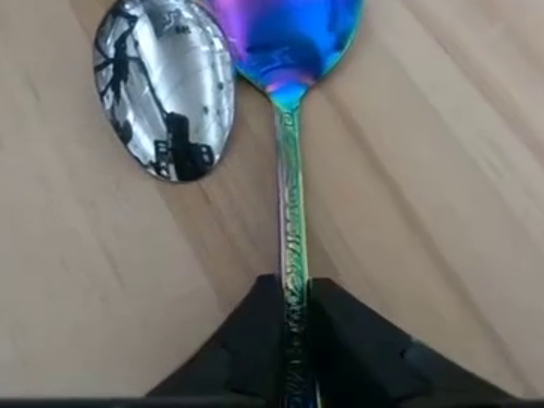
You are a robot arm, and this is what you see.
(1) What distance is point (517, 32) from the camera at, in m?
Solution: Approximately 0.119 m.
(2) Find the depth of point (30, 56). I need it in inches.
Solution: 4.4 in.
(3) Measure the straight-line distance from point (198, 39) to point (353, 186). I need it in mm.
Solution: About 46 mm, straight-line.
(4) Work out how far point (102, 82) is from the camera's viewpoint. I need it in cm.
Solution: Around 10.4 cm.
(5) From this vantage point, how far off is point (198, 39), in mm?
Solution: Roughly 105 mm.
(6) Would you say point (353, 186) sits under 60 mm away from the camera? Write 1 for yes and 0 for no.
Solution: 0
